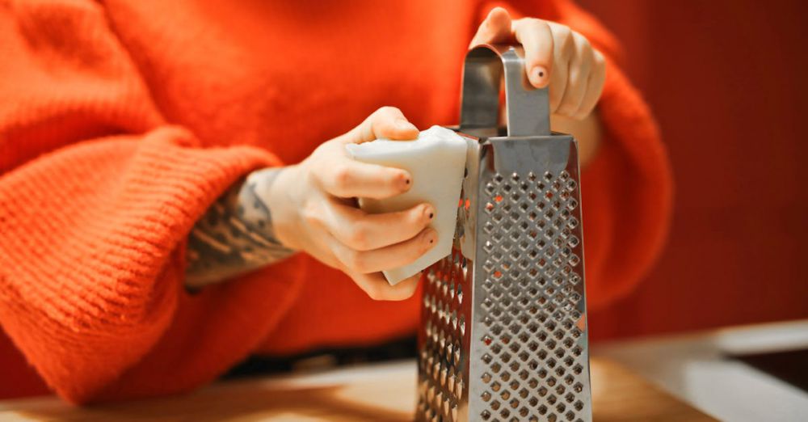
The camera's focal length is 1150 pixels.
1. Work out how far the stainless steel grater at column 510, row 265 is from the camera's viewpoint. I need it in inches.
24.6 in.
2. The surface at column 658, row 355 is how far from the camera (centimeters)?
89.4 cm.
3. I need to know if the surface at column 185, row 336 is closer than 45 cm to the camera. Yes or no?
No.
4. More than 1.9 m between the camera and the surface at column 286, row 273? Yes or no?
No.
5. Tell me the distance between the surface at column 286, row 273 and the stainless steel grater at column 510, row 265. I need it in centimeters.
22.8 cm.
